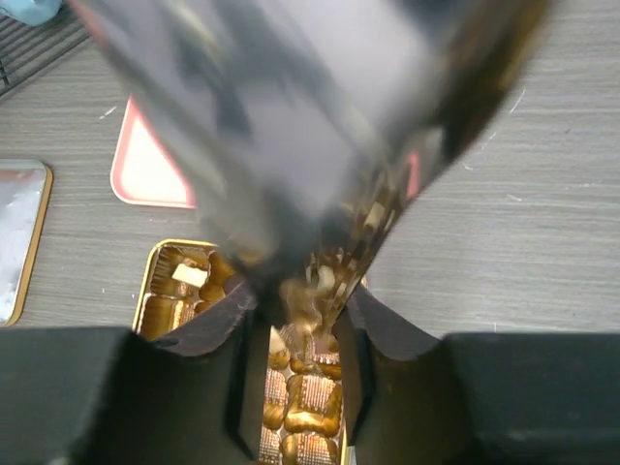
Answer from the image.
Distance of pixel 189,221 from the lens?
381 millimeters

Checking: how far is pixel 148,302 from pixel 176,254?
47 millimeters

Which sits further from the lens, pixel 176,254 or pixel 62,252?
pixel 62,252

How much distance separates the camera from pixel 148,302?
317 millimeters

